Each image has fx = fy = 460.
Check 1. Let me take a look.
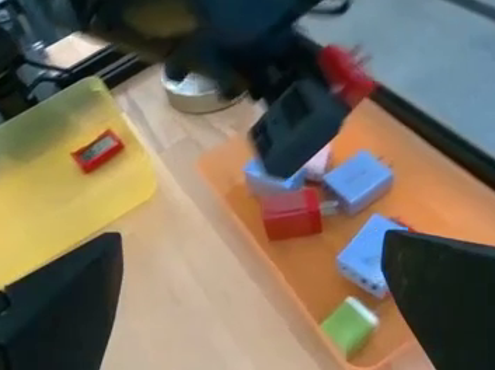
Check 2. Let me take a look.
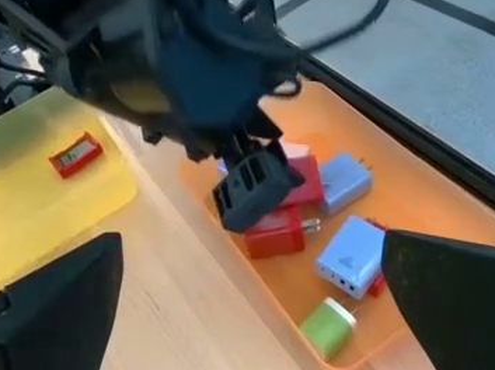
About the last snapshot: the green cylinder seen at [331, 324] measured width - 4 centimetres
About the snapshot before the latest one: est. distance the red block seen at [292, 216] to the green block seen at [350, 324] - 11 centimetres
